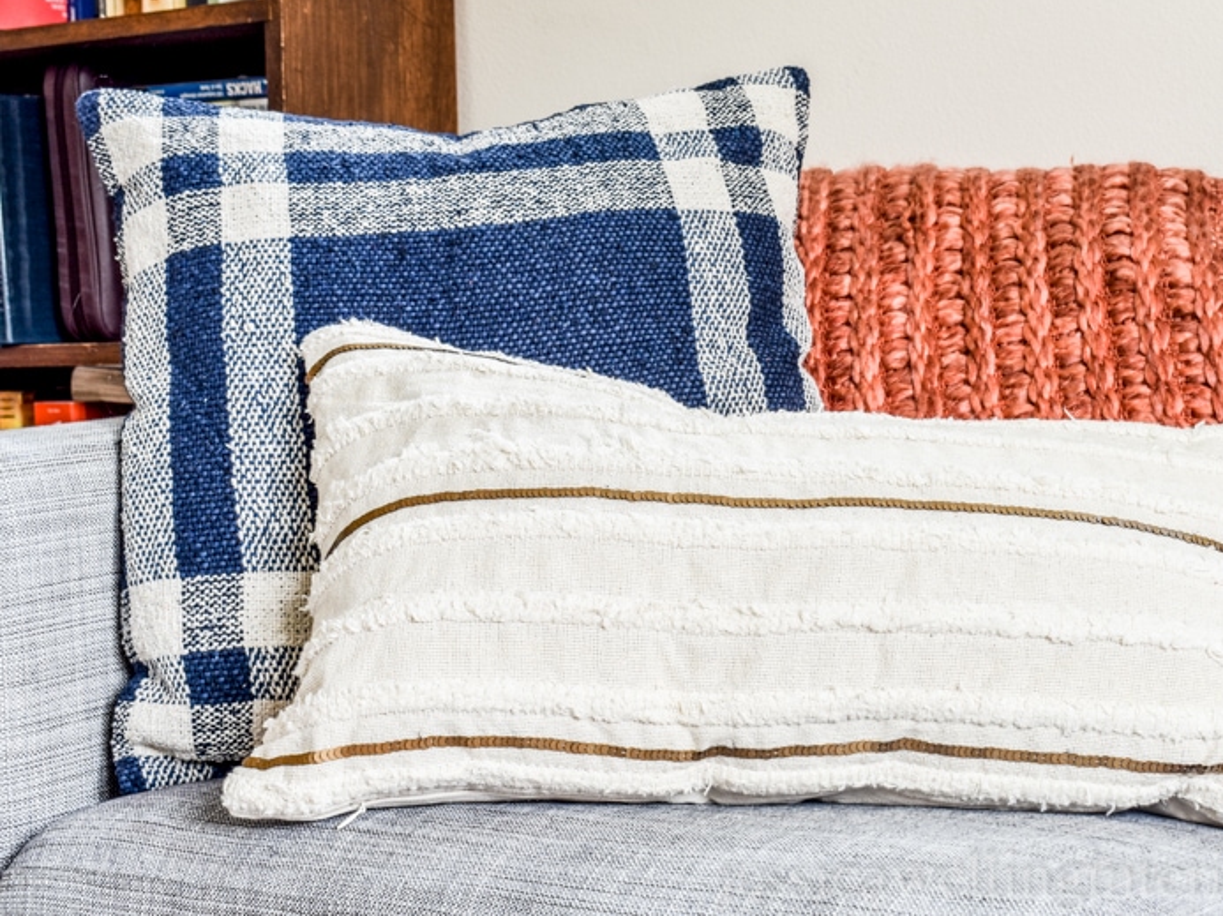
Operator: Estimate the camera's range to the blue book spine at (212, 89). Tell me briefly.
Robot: 193 centimeters from the camera.
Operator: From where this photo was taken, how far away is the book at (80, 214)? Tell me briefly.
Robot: About 199 centimeters.
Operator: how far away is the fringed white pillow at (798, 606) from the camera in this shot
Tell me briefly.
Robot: Roughly 122 centimeters.
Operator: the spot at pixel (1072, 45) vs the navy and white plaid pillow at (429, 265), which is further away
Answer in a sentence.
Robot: The spot at pixel (1072, 45) sits farther back.
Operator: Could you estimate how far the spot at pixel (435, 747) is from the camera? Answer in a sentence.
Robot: That's 123 centimeters.
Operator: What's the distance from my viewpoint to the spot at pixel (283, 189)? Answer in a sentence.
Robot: I'd say 143 centimeters.
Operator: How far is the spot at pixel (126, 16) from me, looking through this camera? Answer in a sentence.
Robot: Its depth is about 190 centimeters.
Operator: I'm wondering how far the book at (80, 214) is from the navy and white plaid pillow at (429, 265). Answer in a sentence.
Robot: I'd say 71 centimeters.
